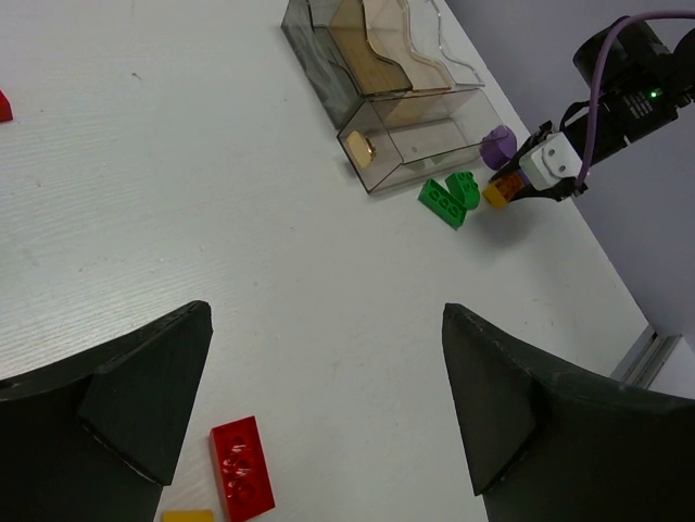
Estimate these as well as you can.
distance, fingertips to the red lego at (240, 467) - 20.5 centimetres
